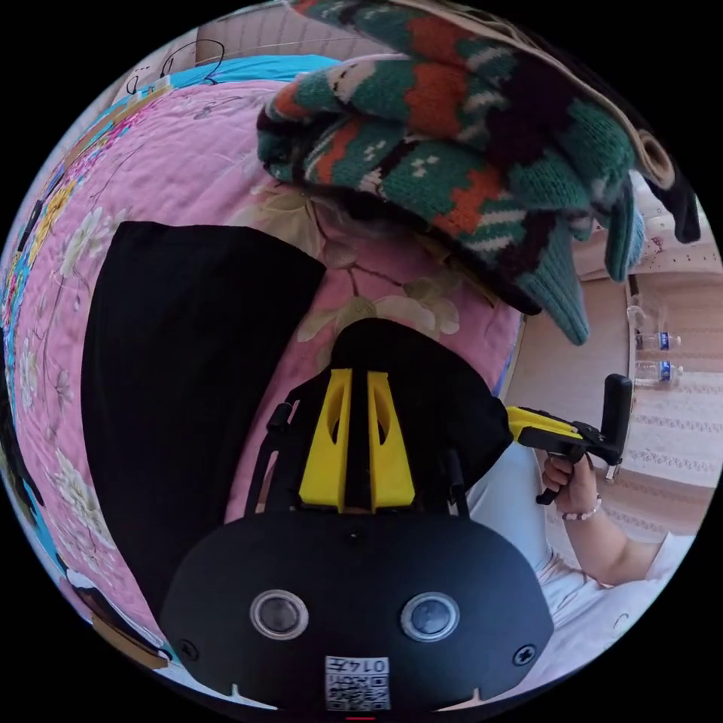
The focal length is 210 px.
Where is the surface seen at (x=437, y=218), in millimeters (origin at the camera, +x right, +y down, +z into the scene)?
(38, -76, 88)

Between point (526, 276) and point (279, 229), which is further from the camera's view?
point (279, 229)

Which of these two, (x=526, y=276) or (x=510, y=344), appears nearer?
(x=526, y=276)

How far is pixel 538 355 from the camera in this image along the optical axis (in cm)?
92.9

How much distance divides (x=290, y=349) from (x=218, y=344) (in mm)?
52

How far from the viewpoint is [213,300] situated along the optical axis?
0.400ft

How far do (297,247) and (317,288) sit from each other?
0.038 m

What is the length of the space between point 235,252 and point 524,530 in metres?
0.460

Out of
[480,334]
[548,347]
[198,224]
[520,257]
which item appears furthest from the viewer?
[548,347]

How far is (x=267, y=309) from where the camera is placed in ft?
0.446

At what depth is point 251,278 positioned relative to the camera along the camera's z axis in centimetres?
13.0

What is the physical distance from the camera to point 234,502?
0.129 meters

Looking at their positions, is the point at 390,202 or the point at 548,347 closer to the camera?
the point at 390,202

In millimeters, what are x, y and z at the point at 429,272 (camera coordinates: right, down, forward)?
(61, -89, 180)

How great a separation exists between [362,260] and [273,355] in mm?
108

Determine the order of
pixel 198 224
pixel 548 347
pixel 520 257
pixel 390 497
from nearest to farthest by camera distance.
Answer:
pixel 390 497, pixel 520 257, pixel 198 224, pixel 548 347

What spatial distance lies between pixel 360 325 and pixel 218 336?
10.4 centimetres

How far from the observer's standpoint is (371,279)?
169 millimetres

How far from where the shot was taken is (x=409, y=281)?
17.6cm

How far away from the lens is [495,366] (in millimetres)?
201

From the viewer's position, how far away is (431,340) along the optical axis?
17.0cm

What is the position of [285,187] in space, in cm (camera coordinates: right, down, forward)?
(-6.9, -16.0, 14.0)

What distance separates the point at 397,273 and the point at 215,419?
18.5cm
